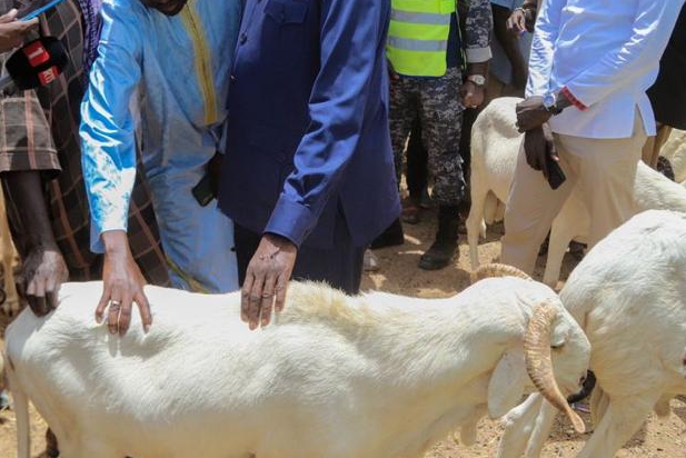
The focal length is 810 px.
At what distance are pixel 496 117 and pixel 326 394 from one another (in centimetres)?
378

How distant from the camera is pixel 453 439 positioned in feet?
14.8

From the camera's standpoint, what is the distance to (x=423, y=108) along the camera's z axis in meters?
6.63

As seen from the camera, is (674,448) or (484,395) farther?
(674,448)

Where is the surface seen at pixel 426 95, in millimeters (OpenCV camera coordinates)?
(657, -1073, 6541)

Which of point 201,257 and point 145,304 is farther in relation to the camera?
point 201,257

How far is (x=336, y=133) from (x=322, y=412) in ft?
3.24

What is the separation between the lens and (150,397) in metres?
2.89

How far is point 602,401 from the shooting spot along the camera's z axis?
391 cm

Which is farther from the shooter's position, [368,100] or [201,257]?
[201,257]

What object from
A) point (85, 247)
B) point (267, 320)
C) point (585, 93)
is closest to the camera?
point (267, 320)

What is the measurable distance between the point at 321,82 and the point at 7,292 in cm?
385

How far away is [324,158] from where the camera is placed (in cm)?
279

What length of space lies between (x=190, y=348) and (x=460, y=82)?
4427mm

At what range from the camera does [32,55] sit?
3004mm

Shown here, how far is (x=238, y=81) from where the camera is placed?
324cm

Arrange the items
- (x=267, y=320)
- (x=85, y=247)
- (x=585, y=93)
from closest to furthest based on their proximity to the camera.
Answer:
(x=267, y=320)
(x=85, y=247)
(x=585, y=93)

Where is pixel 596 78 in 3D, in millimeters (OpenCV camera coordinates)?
(1284, -775, 4280)

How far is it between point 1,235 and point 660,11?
453cm

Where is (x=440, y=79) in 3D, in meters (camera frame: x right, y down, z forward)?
(0.76, -1.19, 6.48)

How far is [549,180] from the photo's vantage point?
15.6 ft

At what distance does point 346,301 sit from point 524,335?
24.8 inches

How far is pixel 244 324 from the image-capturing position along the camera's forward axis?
2963 millimetres
